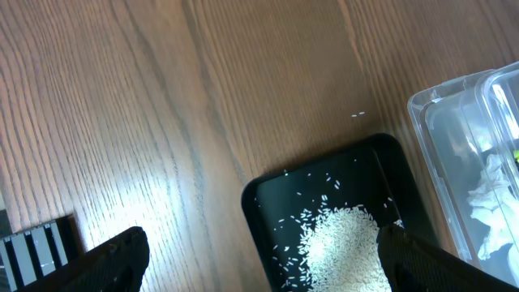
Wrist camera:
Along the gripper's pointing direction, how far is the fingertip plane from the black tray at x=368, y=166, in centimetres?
Something like 21 centimetres.
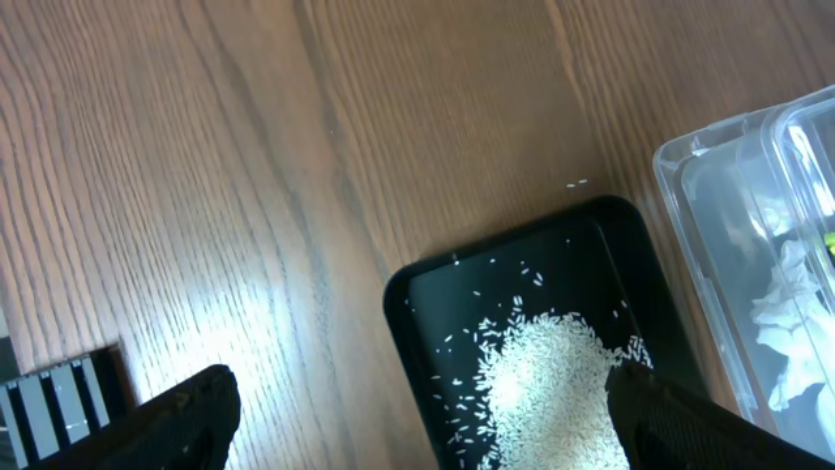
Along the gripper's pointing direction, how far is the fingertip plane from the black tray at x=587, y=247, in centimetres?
Something like 22 centimetres.
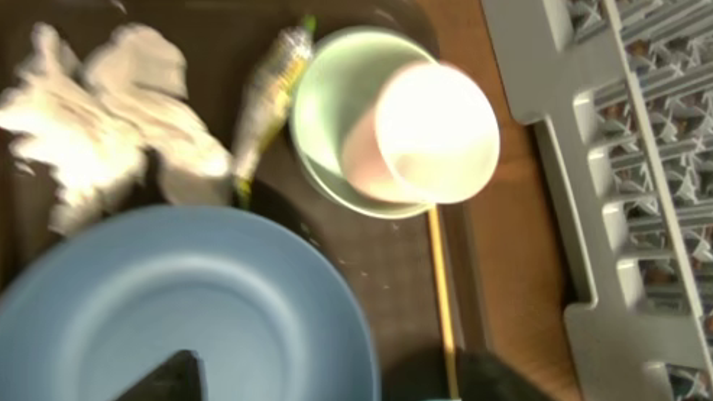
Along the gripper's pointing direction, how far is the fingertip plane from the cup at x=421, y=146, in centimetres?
Something like 20 centimetres.
